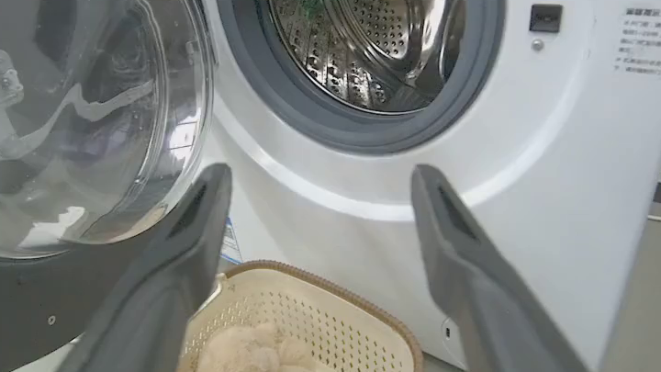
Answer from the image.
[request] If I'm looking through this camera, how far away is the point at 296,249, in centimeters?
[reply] That's 67.5 centimeters.
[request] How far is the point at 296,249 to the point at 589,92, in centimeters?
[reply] They're about 44.3 centimeters apart.
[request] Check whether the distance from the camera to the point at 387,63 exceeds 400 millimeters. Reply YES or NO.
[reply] YES
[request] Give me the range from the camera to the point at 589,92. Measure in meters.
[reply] Somewhere near 0.346 meters.
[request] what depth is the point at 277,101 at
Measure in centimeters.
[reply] Approximately 56.8 centimeters.
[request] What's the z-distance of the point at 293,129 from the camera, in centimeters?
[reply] Looks like 58.0 centimeters.
